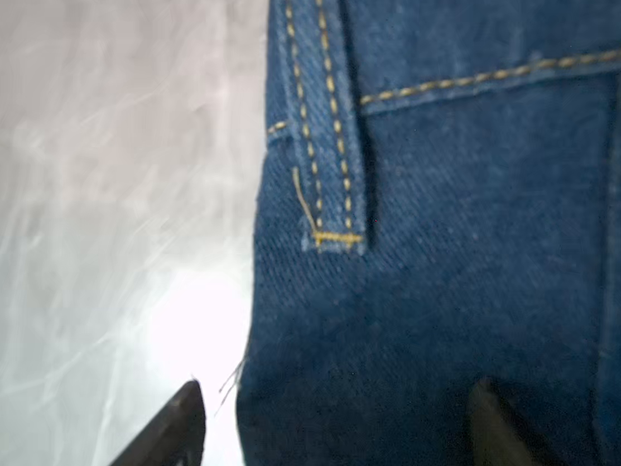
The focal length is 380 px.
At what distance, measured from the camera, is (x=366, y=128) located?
78 mm

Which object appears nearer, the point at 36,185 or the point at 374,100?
the point at 374,100

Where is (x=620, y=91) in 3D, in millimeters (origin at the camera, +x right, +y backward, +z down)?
(59, -65, -25)

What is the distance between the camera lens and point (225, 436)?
0.404ft

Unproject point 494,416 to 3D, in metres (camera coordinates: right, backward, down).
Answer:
(0.039, -0.081, 0.036)

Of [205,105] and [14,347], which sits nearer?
[205,105]

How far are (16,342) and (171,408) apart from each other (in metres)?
0.09

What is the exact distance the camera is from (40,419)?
0.14 m

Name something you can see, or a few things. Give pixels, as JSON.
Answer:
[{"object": "denim", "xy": [415, 431]}]

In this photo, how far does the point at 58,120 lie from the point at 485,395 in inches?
6.36

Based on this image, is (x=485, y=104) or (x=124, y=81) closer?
(x=485, y=104)

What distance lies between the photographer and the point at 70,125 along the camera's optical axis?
0.14 metres

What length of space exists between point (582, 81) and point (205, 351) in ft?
0.39

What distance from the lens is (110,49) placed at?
0.447 ft

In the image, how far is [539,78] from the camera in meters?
0.07

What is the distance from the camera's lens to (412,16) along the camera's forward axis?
2.81 inches

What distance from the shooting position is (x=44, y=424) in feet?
0.47

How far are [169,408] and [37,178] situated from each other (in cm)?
10.6
